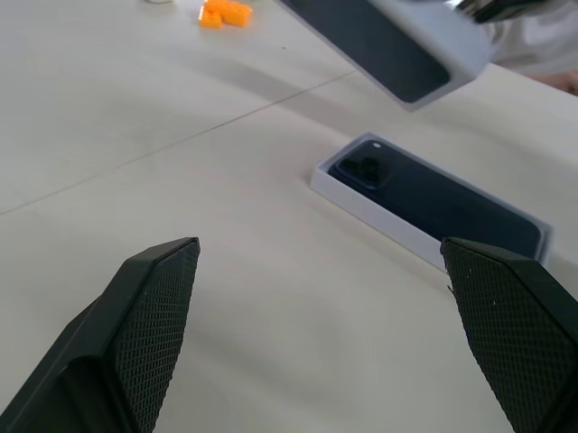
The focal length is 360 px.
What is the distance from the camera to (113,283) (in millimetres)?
69

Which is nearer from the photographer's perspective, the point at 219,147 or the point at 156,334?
the point at 156,334

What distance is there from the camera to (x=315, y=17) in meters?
0.218

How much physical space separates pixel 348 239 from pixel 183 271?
17.4cm

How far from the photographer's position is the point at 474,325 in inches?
3.35

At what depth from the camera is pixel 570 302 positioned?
64mm

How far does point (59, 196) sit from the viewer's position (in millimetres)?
231

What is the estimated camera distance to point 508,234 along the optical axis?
25.5 centimetres

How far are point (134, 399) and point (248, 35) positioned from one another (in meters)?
0.508

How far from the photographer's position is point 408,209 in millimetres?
252

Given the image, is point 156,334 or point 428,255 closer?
point 156,334

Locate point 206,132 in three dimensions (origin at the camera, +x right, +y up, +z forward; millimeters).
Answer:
(-71, 74, 307)

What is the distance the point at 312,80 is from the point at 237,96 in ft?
0.339

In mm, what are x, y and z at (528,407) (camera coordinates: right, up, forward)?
(45, -36, 66)

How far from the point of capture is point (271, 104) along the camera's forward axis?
14.22 inches

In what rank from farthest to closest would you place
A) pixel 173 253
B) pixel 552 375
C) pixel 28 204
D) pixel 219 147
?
pixel 219 147
pixel 28 204
pixel 173 253
pixel 552 375

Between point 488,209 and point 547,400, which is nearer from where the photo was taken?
point 547,400

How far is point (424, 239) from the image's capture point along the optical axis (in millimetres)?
241

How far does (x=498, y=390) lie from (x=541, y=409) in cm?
1.2

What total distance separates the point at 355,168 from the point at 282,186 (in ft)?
0.190

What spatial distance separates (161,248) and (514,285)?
7.8 centimetres

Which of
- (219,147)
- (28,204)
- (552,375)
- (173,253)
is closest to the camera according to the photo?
(552,375)

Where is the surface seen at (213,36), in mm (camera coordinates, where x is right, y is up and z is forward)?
(-97, 237, 461)
